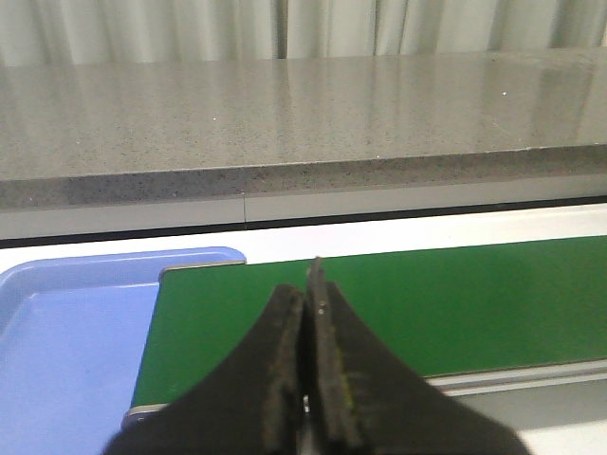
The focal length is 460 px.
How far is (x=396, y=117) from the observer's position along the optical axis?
0.735m

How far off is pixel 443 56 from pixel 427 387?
1179mm

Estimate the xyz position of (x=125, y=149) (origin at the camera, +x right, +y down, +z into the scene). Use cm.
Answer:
(-24.0, -7.7, 62.9)

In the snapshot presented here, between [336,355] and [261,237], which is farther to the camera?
[261,237]

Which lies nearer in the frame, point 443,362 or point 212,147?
point 443,362

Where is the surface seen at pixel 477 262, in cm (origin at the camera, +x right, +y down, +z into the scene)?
(16.2, 5.2, 43.6)

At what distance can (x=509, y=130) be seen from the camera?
2.194ft

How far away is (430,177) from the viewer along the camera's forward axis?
2.021 feet

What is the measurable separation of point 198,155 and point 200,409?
56.4 centimetres

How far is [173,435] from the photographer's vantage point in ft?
0.192

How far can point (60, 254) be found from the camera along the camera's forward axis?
0.575 meters

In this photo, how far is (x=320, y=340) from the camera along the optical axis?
8.8 cm

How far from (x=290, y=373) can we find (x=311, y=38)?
1.154 metres

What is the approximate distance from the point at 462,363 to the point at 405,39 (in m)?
0.984

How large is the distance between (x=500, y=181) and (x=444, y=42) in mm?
681

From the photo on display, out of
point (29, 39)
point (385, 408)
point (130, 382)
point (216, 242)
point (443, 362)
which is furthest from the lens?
point (29, 39)

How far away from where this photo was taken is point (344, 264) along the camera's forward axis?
437 mm

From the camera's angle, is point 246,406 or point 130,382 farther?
point 130,382

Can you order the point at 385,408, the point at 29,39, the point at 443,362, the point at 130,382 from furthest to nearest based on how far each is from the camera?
the point at 29,39 → the point at 130,382 → the point at 443,362 → the point at 385,408

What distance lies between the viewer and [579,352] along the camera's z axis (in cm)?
34.0

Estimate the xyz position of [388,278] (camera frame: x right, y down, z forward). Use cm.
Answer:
(7.6, 6.5, 41.8)

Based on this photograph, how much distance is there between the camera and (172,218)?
61.1 centimetres

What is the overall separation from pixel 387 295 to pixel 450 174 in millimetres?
277
